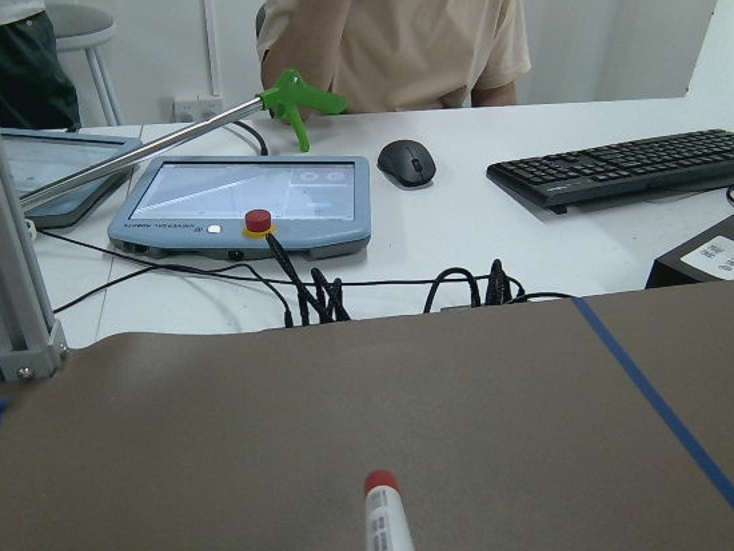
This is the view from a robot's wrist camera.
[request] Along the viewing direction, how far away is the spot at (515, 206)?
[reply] 83.6 centimetres.
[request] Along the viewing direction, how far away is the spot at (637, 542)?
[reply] 31.1 centimetres.
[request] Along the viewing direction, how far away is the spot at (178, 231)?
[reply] 70.7 centimetres.
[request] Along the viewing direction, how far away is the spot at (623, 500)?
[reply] 33.1 centimetres.
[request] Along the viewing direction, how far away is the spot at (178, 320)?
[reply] 60.4 centimetres.
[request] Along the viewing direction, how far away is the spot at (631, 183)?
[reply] 83.6 centimetres.
